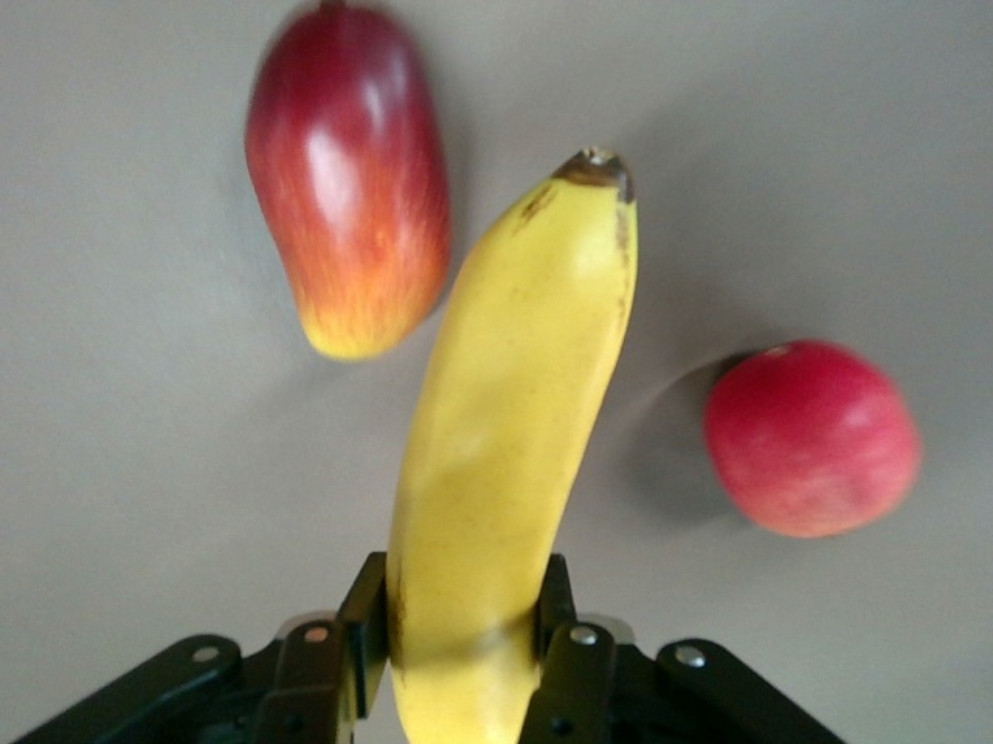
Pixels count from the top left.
**To have a horizontal scan of the image reach the pinkish-red round fruit @ (812, 440) before the banana, should it begin at the right or left edge?**
Right.

**Which side edge of the image is the pinkish-red round fruit @ (812, 440) close to, right or left?**
Right.

**To slide the banana horizontally in the image until it touches the red-and-yellow oblong fruit @ (349, 180), which way does the banana move, left or right?**
Left.

**Applying a synthetic depth-of-field filter focused right near the lens, which would lose more detail, the banana or the pinkish-red round fruit @ (812, 440)?**
The pinkish-red round fruit.

**If this photo were converted to a disparity image with closer points shown lighter, which would be lighter, the pinkish-red round fruit @ (812, 440) or the banana?**
The banana.

